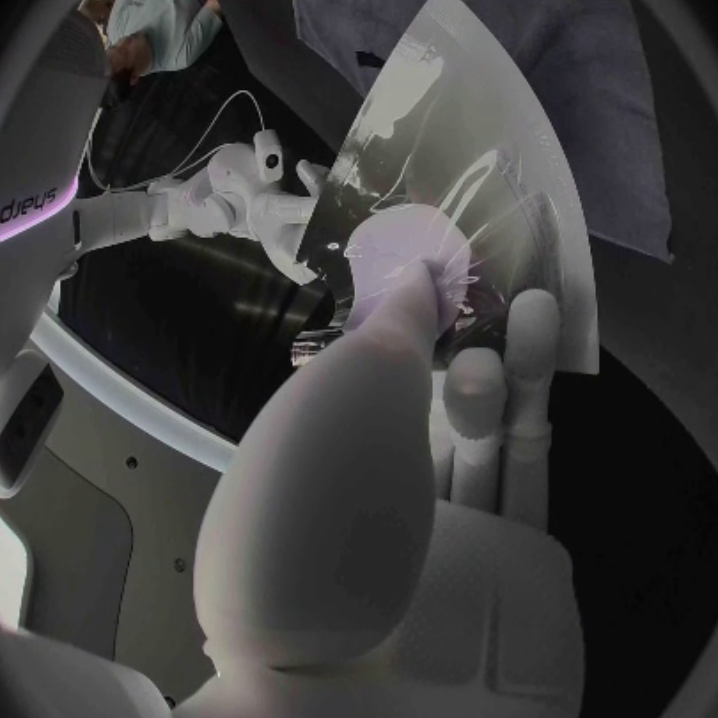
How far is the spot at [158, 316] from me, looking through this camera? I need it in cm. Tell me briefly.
The spot at [158, 316] sits 114.5 cm from the camera.

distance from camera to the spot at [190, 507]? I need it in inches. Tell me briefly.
Relative to the camera, the spot at [190, 507] sits at a depth of 45.3 in.

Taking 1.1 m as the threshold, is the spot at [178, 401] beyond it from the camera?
yes

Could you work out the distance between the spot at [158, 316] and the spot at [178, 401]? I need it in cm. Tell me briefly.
The spot at [158, 316] and the spot at [178, 401] are 51.9 cm apart.

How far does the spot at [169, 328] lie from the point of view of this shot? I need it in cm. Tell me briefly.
The spot at [169, 328] has a depth from the camera of 118.9 cm.

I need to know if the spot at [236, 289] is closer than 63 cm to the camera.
no

